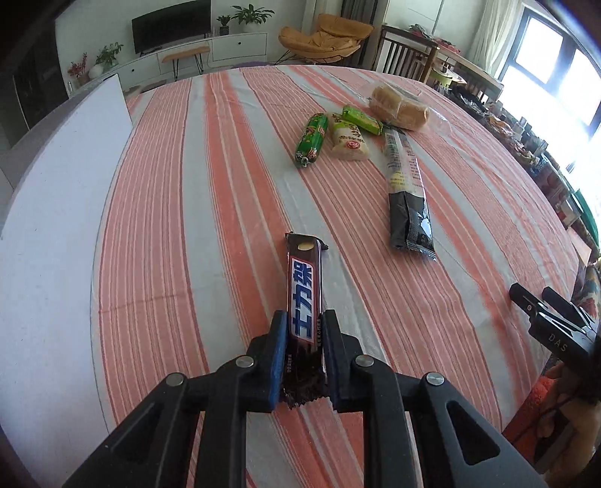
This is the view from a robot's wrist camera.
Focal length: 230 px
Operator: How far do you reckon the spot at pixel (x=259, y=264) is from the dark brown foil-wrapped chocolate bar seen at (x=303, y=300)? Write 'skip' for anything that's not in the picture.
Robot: Looks like 5.0 cm.
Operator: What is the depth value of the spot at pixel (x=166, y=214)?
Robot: It's about 16.6 cm away.
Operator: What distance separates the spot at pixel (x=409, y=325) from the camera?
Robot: That's 14.3 cm.
